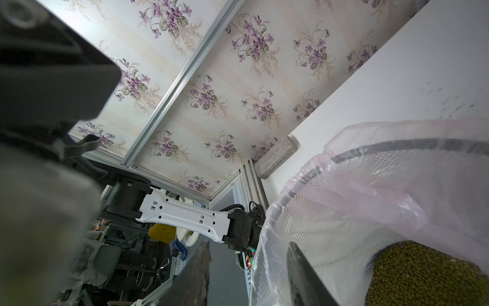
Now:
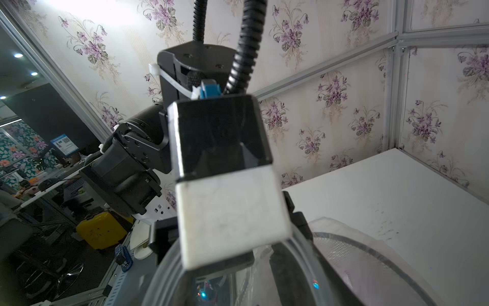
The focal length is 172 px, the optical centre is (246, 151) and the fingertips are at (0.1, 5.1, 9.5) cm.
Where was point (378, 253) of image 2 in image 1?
[468, 141]
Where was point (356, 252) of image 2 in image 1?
[418, 156]
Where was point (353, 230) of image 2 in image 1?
[403, 124]
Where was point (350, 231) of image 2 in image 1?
[397, 127]
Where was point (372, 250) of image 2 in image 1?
[454, 141]
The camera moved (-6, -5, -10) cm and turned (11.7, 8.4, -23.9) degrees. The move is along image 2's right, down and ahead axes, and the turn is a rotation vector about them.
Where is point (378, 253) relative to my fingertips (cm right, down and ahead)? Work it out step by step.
In image 1: (468, 141)
Lens distortion: small
With the camera's turn undone = (468, 141) rotated by (-11.7, -8.4, 23.9) degrees = (402, 252)
Disparity in x = 402 - 378 = 24 px
Pixels from centre = 402 - 246 = 156 px
Depth = (focal length · move right - pixels from centre · move ahead) / disparity = (172 · (-6) - 156 · (-10)) / 24 = (-1032 - (-1560)) / 24 = 528 / 24 = 22.0 cm
Right of the camera ≈ 17.0 cm
Down from the camera ≈ 12.1 cm
Offset = (right, down, depth) - fingertips = (17.0, 12.1, 22.0) - (0.1, 5.1, 9.5) = (16.9, 7.0, 12.5) cm
Between the fingers? no
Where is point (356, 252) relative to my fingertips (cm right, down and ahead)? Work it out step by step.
In image 1: (418, 156)
Lens distortion: small
With the camera's turn undone = (418, 156) rotated by (-11.7, -8.4, 23.9) degrees = (361, 249)
Disparity in x = 361 - 356 = 5 px, too small to triangulate
Estimated depth ≈ 24.2 cm
Right of the camera ≈ 15.6 cm
Down from the camera ≈ 13.2 cm
Offset = (right, down, depth) - fingertips = (15.6, 13.2, 24.2) - (0.1, 5.1, 9.5) = (15.5, 8.1, 14.7) cm
Between the fingers? no
